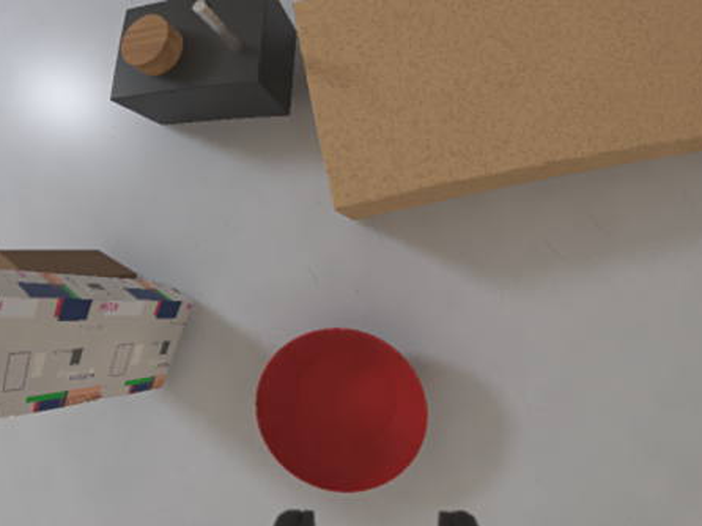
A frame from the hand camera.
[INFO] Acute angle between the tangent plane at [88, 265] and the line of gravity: 0°
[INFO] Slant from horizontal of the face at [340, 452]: 46°
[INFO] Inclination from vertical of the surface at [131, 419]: 90°
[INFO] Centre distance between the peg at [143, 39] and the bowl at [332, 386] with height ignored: 21 centimetres
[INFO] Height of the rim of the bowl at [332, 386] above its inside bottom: 3 centimetres
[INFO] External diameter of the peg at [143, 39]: 3 centimetres
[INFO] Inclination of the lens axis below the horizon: 81°
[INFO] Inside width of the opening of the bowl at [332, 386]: 9 centimetres
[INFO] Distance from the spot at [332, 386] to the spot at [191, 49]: 19 centimetres
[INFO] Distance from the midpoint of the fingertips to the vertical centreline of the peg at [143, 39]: 20 centimetres
